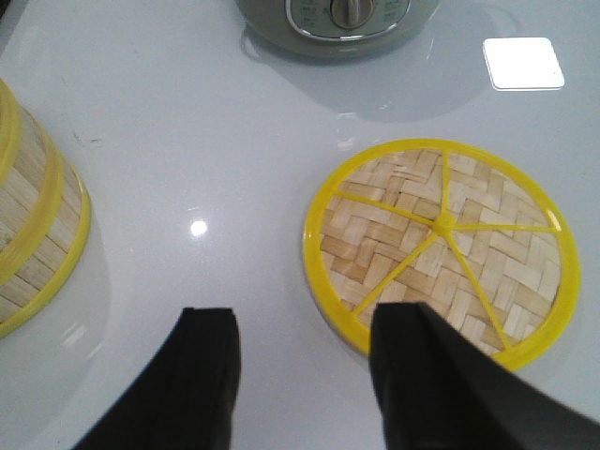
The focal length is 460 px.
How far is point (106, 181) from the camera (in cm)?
45.3
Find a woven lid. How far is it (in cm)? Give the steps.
Position in the image: (429, 220)
Edges: (305, 236), (578, 265)
Size in the image = √((578 - 305)² + (265 - 236)²) = 275 px
True size ≈ 21.9 cm
Distance = focal length × true size / size in the image = 460 × 21.9 / 275 = 36.6 cm
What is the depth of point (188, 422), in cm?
7.1
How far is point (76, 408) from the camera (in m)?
0.348
